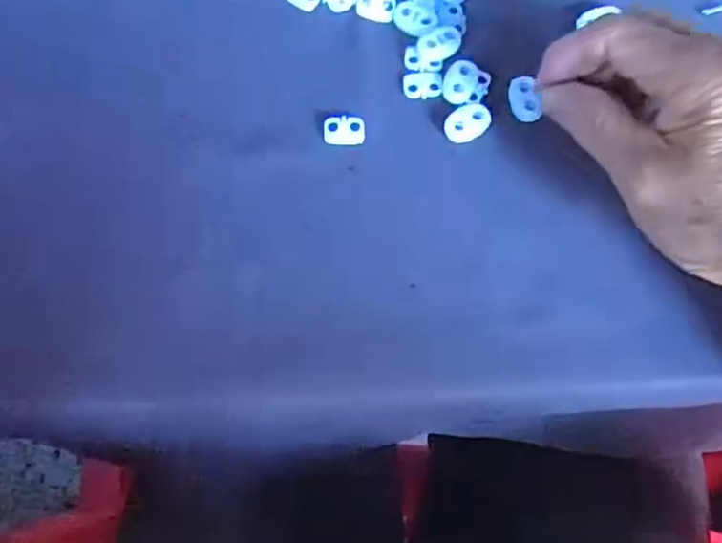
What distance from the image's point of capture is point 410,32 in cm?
31.6

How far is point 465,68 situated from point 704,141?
0.119 metres

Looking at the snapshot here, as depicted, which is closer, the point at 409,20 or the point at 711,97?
the point at 711,97

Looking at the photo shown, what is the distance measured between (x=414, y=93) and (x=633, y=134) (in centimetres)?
10.6

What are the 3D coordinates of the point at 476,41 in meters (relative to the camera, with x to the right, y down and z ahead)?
(0.056, -0.112, 0.319)

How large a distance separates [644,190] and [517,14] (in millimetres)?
130

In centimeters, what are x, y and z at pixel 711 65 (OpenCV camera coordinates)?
(12.1, -7.1, 22.6)

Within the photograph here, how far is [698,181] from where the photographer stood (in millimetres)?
232

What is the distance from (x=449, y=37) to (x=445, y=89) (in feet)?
0.082

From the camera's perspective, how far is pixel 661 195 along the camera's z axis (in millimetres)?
242

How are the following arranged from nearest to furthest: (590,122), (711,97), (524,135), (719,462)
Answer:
(711,97), (590,122), (524,135), (719,462)

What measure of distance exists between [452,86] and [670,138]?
0.106m

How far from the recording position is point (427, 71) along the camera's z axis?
31.2 centimetres

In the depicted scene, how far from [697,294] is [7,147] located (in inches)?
12.64

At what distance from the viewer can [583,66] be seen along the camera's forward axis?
25.8 cm

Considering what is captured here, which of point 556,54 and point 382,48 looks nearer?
point 556,54

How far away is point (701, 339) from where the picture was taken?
286 millimetres

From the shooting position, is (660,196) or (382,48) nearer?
(660,196)

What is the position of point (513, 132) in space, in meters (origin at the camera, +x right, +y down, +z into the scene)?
(0.071, -0.065, 0.305)

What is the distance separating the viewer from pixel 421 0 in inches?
12.56

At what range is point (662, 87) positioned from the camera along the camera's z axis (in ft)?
0.770

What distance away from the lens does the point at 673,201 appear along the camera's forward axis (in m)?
0.239

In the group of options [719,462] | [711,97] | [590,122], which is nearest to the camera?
[711,97]
